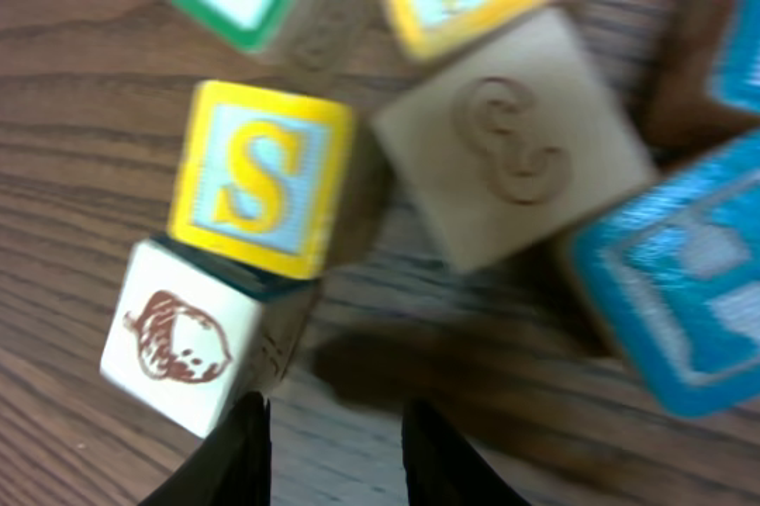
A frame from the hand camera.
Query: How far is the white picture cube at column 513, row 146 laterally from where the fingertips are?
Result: Roughly 1.0 inches right.
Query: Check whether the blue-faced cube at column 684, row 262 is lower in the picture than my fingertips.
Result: No.
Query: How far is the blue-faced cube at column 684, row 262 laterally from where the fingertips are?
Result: Roughly 1.9 inches right.
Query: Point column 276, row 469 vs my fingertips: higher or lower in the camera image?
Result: Point column 276, row 469 is lower in the camera image.
